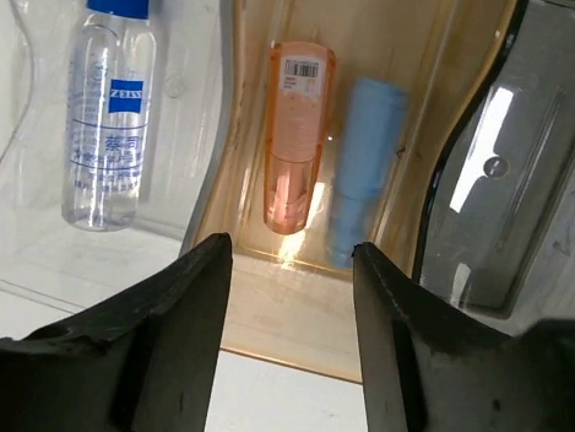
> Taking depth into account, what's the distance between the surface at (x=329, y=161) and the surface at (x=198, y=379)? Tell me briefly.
Around 12.6 cm.
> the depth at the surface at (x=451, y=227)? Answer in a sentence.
The surface at (x=451, y=227) sits about 22.2 cm away.
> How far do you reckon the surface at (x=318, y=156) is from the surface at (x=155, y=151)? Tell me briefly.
roughly 7.8 cm
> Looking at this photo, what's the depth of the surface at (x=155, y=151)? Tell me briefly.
Approximately 22.7 cm.
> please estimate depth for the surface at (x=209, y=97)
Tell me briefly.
Somewhere near 21.4 cm.
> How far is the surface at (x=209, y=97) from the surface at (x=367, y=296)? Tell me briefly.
approx 13.5 cm
